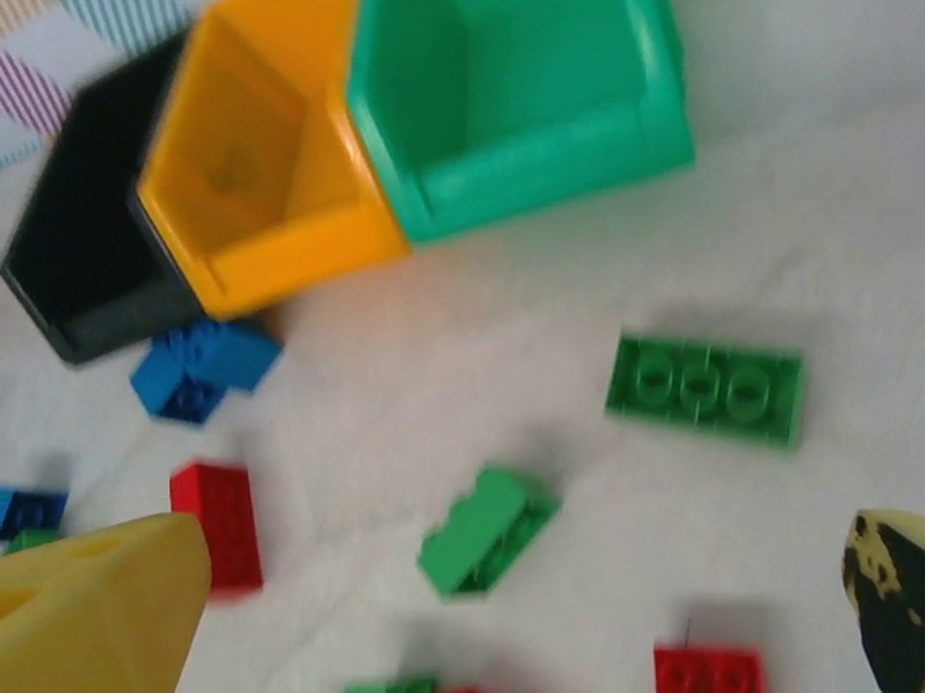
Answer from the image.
Would the left-right distance between the red lego @ (208,489) and the green lego @ (465,555) start shrinking if the red lego @ (208,489) rolled toward the left of the picture?
A. no B. yes
Answer: A
Suppose I flip the picture like a mirror. Where does the green lego @ (465,555) land relative to the red lego @ (208,489): left or right?
A. right B. left
Answer: B
